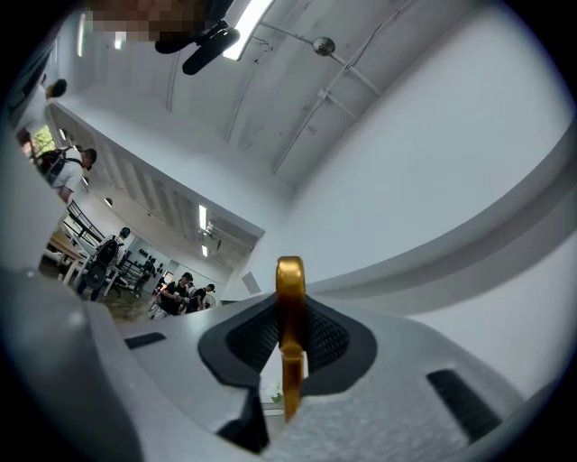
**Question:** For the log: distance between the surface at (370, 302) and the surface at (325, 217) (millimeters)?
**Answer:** 542 millimeters.

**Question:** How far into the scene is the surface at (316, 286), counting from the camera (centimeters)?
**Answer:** 67.7 centimeters.

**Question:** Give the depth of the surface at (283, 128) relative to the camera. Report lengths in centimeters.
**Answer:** 169.2 centimeters.

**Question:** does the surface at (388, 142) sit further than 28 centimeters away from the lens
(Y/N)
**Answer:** Y.

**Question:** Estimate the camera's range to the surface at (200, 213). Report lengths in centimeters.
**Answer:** 307.8 centimeters.

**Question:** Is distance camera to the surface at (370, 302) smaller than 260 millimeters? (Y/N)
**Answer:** N.

